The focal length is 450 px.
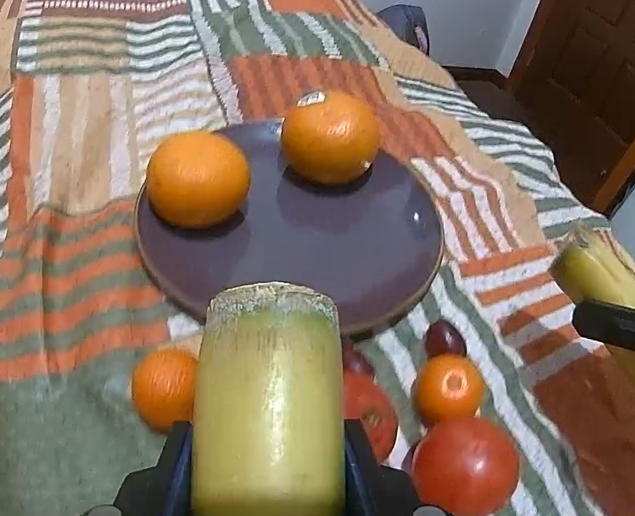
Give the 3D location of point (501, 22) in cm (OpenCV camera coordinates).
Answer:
(91.0, -116.5, 182.0)

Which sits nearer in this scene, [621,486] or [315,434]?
[315,434]

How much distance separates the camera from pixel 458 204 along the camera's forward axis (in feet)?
1.042

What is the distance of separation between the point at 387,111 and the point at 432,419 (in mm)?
298

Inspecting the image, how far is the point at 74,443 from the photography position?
0.569 feet

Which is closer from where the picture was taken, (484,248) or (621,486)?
(621,486)

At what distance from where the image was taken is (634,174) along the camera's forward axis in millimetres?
1058

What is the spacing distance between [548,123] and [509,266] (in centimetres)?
201.1

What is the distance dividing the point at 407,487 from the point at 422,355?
0.154 metres

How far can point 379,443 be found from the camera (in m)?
0.165

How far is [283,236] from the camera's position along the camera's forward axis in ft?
0.913

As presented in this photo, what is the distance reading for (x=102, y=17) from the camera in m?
0.404

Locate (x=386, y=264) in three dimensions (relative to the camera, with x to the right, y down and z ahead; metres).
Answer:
(0.041, 0.003, 0.267)

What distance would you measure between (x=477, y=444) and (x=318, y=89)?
0.356 meters

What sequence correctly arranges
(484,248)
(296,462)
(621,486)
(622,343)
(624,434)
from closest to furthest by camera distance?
1. (296,462)
2. (622,343)
3. (621,486)
4. (624,434)
5. (484,248)

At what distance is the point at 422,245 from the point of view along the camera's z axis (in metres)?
0.273

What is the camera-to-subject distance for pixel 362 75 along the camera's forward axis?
45.9 centimetres

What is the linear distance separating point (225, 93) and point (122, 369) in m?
0.263

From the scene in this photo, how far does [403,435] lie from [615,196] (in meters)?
1.292

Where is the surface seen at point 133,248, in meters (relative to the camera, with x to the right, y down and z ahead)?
(-0.107, -0.007, 0.246)

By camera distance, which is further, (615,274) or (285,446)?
(615,274)

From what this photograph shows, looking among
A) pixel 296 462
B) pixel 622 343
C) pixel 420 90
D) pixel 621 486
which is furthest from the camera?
pixel 420 90

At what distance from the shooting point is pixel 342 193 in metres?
0.313
